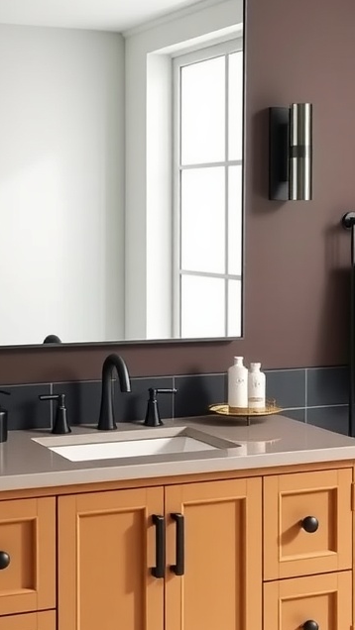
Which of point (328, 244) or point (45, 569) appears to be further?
point (328, 244)

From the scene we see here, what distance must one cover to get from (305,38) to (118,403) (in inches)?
47.1

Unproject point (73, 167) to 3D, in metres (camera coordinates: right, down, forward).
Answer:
(-0.28, -0.39, 3.06)

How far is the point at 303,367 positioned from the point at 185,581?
37.8 inches

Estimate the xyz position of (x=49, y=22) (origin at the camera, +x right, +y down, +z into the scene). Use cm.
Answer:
(-34, -76, 300)

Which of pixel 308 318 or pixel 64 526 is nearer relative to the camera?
pixel 64 526

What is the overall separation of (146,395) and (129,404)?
0.20 feet

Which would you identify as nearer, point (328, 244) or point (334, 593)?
point (334, 593)

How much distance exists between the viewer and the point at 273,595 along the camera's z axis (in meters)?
2.75

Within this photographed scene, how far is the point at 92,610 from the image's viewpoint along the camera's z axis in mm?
2553

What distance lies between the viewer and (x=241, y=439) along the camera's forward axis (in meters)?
2.88

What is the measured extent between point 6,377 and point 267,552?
0.83 meters

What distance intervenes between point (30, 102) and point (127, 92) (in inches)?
10.8

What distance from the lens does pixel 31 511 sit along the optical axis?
8.12ft

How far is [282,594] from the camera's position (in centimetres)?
276

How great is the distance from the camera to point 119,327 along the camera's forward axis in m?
3.13

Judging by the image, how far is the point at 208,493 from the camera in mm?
2659

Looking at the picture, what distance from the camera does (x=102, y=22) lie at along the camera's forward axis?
10.0ft

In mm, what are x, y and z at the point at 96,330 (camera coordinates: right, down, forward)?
(-219, 42, 3100)

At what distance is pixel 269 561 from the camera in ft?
8.98

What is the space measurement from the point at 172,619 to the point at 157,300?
921mm
